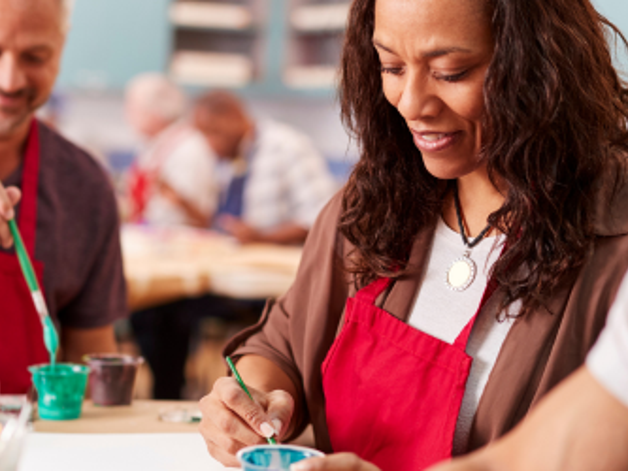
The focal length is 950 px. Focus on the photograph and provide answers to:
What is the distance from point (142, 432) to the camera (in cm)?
161

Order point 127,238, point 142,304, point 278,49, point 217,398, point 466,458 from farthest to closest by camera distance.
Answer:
point 278,49 > point 127,238 > point 142,304 > point 217,398 > point 466,458

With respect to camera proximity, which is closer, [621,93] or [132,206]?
[621,93]

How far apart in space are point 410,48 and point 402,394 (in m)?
0.51

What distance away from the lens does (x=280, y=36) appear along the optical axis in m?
6.44

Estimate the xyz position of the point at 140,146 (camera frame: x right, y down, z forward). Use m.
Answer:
(-1.18, -0.61, 6.56)

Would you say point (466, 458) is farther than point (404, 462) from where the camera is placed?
No

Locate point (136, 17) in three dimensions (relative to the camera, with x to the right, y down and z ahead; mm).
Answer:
(-1144, -1412, 6249)

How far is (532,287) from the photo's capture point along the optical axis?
1.35 meters

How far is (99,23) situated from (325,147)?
1793 mm

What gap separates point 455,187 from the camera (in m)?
1.58

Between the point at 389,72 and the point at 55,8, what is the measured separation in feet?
2.71

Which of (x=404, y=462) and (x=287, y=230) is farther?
(x=287, y=230)

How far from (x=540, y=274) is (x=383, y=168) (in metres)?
0.37

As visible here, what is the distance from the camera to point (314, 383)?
1.59m

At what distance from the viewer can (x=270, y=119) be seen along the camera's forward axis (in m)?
6.94

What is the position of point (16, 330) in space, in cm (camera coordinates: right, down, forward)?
(-58, 19, 190)

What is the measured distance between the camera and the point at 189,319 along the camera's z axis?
440cm

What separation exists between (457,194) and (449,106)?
211 mm

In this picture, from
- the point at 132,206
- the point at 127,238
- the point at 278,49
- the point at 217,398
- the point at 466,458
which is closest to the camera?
the point at 466,458

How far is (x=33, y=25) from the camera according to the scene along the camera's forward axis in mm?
1906

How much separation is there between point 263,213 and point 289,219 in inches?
5.5

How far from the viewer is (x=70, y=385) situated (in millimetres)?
1648
